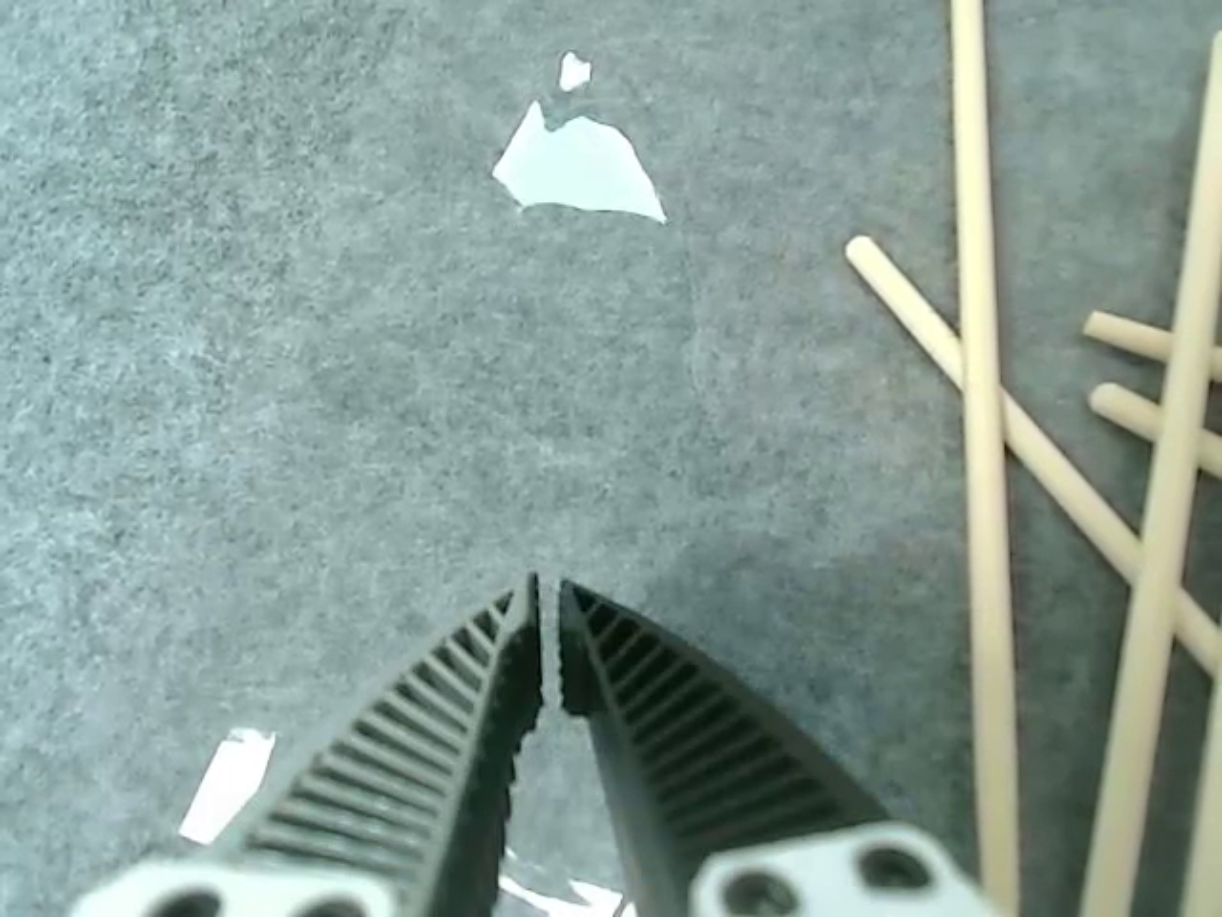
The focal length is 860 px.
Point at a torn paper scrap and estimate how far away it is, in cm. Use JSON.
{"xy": [583, 163], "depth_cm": 16.2}
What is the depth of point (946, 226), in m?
0.147
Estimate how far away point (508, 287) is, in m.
0.159
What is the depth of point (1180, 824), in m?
0.125
